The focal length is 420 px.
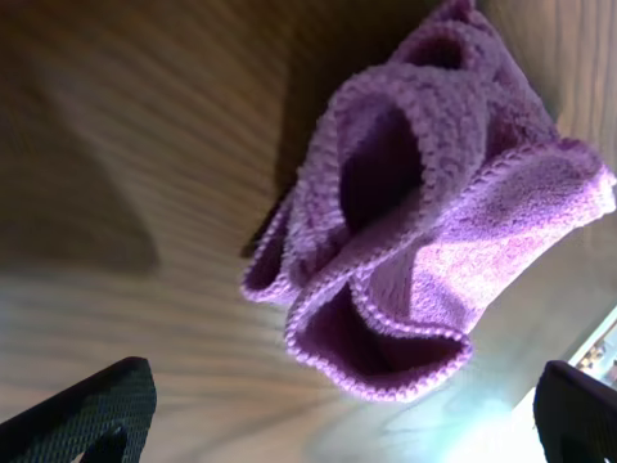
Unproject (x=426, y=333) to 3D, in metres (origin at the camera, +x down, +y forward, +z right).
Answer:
(0.026, 0.104, 0.030)

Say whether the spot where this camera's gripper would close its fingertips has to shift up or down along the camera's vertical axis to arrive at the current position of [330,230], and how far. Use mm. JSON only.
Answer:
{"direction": "up", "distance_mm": 34}

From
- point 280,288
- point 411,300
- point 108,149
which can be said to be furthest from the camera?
point 411,300

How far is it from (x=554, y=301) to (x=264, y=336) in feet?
1.419

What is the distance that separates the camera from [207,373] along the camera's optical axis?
0.155 m

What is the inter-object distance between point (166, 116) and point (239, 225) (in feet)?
0.130

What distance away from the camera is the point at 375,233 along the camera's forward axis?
8.9 centimetres

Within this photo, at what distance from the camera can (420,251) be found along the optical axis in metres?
0.138

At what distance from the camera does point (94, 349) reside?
4.66 inches

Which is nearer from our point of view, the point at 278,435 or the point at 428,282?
the point at 428,282

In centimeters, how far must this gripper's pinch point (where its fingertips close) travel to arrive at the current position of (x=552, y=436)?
4.7

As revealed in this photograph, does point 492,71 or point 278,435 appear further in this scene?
point 278,435

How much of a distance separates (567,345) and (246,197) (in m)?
0.904

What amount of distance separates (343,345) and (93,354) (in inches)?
2.73

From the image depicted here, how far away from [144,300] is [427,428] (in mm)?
411

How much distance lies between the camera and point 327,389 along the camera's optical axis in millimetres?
224

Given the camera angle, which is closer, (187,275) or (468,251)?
(187,275)

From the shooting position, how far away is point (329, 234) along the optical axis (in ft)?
0.307

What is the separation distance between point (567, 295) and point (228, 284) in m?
0.506

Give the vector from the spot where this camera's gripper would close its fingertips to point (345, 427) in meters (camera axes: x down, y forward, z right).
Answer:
(0.097, 0.181, 0.018)

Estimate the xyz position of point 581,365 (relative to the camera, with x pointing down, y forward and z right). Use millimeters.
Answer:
(375, 1098, 761)

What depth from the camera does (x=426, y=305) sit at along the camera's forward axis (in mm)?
150

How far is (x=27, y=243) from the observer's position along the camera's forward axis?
92mm

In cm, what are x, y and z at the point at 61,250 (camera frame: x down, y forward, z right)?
(0.4, 9.7, -5.5)

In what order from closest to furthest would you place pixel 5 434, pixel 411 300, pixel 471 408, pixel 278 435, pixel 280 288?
pixel 5 434, pixel 280 288, pixel 411 300, pixel 278 435, pixel 471 408

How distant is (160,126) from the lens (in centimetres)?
9.3

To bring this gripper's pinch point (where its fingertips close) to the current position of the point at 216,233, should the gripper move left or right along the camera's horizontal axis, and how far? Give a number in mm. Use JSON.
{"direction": "left", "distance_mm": 32}
